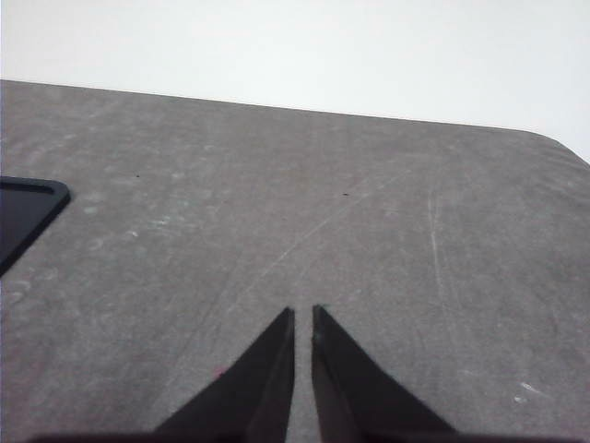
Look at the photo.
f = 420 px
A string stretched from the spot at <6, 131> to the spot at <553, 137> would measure 0.823m.
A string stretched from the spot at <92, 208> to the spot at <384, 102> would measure 0.487m.
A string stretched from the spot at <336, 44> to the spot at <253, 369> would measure 0.636m.
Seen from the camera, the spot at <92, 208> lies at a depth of 0.387m.
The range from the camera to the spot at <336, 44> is 0.644m.
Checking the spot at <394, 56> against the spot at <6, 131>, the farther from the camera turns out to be the spot at <394, 56>.
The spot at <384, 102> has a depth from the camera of 0.694m.
